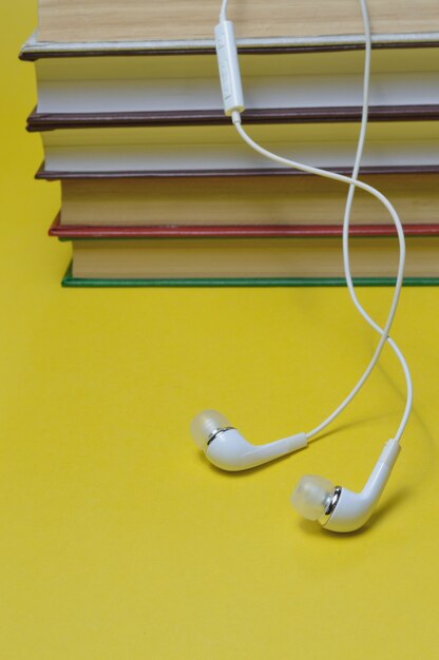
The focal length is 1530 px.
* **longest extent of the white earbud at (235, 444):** 3.3 centimeters.
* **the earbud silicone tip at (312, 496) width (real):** 1.2 centimeters.
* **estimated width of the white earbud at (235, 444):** 1.1 centimeters.
